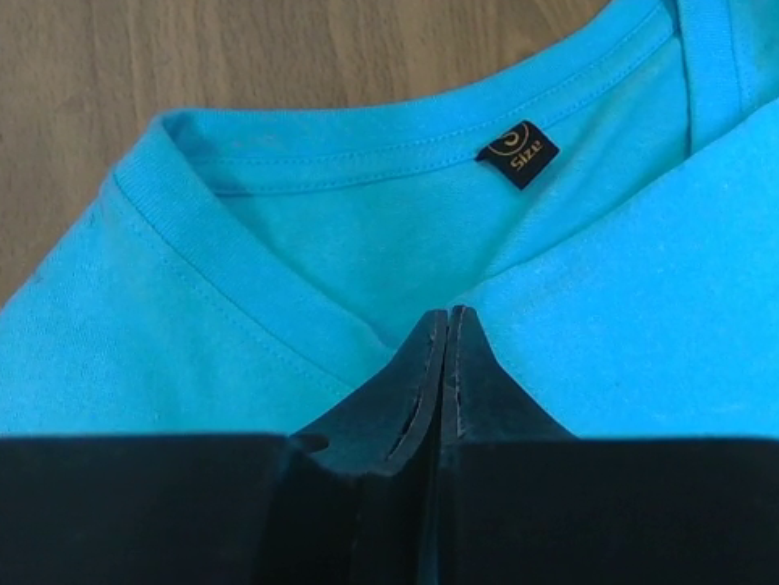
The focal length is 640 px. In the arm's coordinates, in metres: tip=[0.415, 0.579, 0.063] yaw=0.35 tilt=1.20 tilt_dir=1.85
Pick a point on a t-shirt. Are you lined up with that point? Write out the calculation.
T-shirt: at (745, 252)
Where the gripper would land if lowered straight down: (442, 337)
Gap right in the picture ≈ 0.085 m
Gap up in the picture ≈ 0.025 m
Picture right, in the arm's axes = (cos(yaw), sin(yaw)) = (cos(0.35), sin(0.35)) = (0.939, 0.343)
Picture up, in the arm's axes = (-sin(yaw), cos(yaw)) = (-0.343, 0.939)
Move = gap right × picture right + gap up × picture up = 0.085 × (0.939, 0.343) + 0.025 × (-0.343, 0.939) = (0.071, 0.053) m
New position = tip + move = (0.415, 0.579) + (0.071, 0.053) = (0.486, 0.632) m
Distance to move = √(0.071² + 0.053²) = 0.089 m
Lined up (within 0.02 m)? 0.089 ≥ 0.02, so no
